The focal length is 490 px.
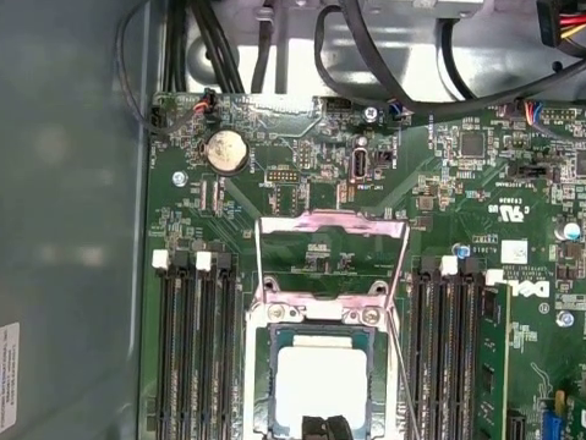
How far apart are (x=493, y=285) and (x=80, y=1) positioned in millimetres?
205

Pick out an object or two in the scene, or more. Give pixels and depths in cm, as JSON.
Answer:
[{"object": "cpu cover", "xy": [329, 223], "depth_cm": 23.9}, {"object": "case wall", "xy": [42, 179], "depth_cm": 15.2}]

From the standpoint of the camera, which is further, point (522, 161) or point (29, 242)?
point (522, 161)

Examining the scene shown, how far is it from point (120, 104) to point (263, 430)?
168 mm

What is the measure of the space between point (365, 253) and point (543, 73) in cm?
13.7

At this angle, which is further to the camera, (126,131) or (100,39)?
(126,131)

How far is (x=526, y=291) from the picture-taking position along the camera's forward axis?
0.781 ft

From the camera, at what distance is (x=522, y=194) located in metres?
0.24

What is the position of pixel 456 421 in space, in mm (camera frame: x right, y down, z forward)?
(81, 99, 233)

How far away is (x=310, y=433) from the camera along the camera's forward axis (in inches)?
5.53

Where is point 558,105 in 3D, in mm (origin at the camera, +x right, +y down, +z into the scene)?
(134, -58, 242)

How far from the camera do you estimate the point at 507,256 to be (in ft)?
0.78

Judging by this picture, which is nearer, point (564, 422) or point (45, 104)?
point (45, 104)

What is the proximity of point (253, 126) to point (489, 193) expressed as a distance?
0.404ft

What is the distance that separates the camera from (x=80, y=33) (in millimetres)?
174

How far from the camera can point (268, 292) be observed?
238 millimetres

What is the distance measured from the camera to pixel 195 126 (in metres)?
0.25

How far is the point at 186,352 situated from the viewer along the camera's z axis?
0.783 feet
